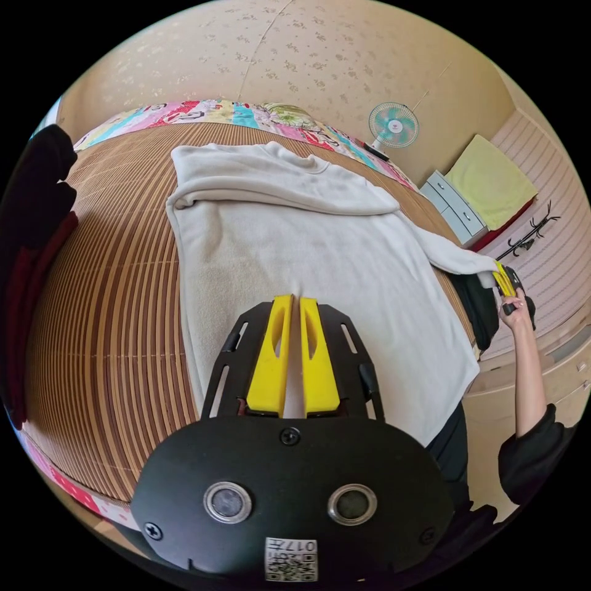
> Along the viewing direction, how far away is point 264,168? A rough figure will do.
26 centimeters
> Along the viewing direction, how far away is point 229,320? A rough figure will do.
14 centimeters
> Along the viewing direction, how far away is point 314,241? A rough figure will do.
24 centimeters
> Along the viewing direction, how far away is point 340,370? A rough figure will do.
8 centimeters
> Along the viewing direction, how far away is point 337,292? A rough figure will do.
21 centimeters
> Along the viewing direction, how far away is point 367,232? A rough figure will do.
31 centimeters
